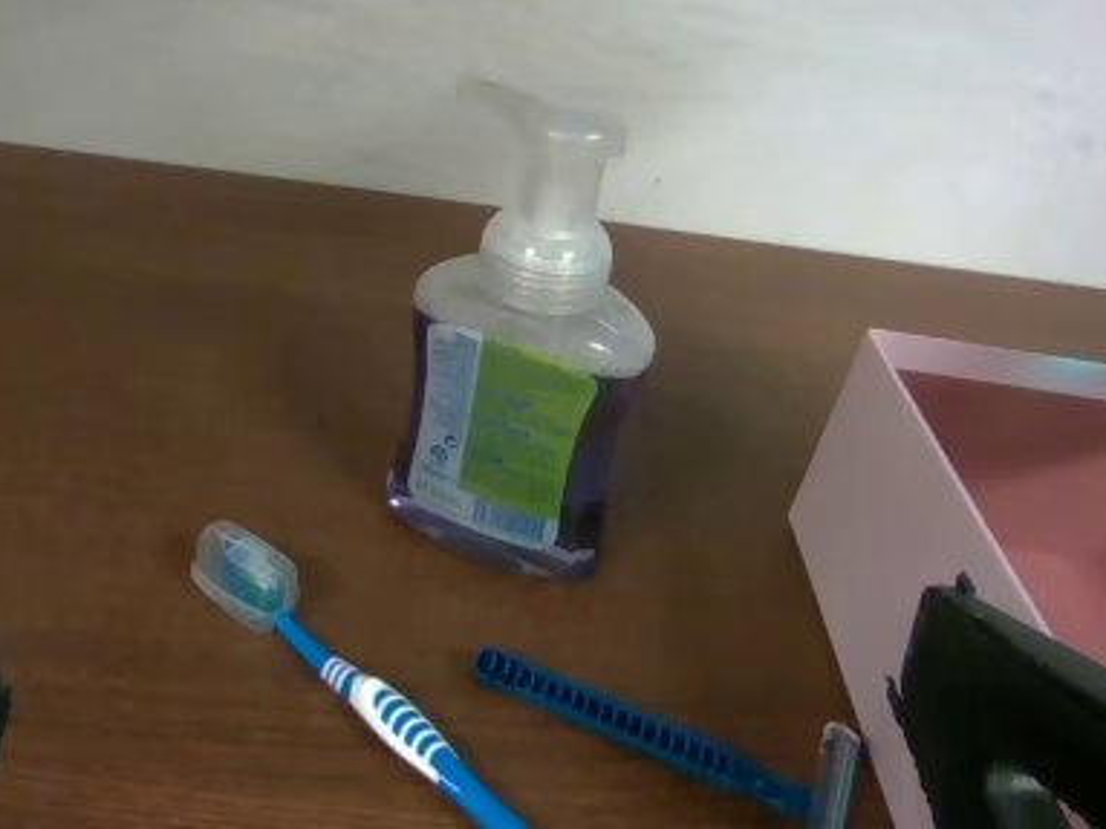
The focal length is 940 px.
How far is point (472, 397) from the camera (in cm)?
30.8
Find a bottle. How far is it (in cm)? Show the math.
Position in the image: (535, 342)
Opposite edges: (415, 305), (648, 361)
Span in pixels = sqrt((648 - 415)^2 + (361 - 305)^2) = 240 px
Physical span ≈ 7.5 cm
Distance from the camera = focal length * physical span / span in pixels = 940 * 7.5 / 240 = 29.4 cm
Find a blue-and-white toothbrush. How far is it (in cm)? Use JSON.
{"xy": [241, 567], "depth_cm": 30.1}
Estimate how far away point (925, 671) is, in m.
0.091
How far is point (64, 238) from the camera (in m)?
0.513
